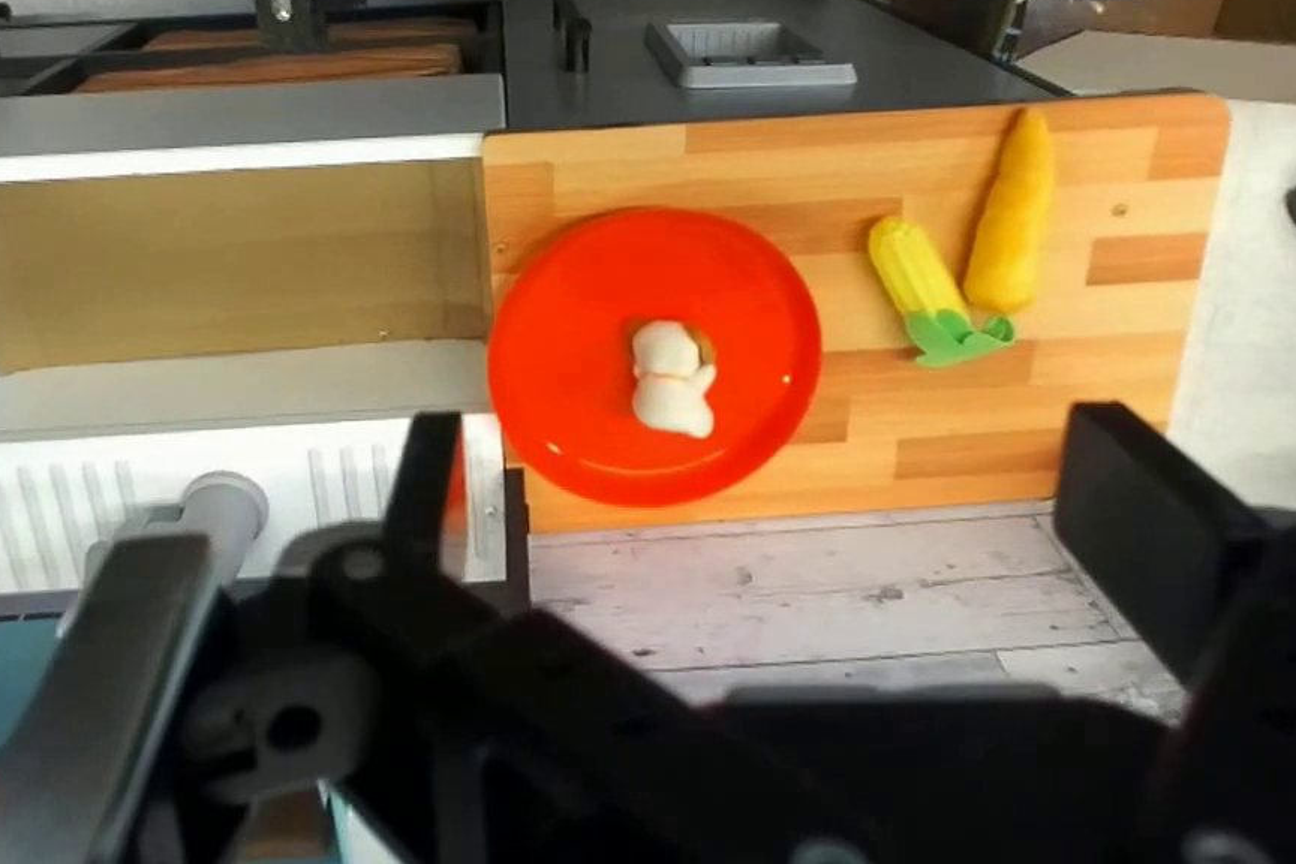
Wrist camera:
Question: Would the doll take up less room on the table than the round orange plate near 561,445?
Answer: Yes

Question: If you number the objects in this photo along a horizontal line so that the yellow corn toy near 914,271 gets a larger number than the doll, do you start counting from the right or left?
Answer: Left

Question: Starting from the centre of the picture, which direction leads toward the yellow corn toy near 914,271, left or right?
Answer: Right

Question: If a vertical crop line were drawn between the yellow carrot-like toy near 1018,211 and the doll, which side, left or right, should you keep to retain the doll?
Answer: Left

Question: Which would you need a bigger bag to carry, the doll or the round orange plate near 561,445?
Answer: The round orange plate

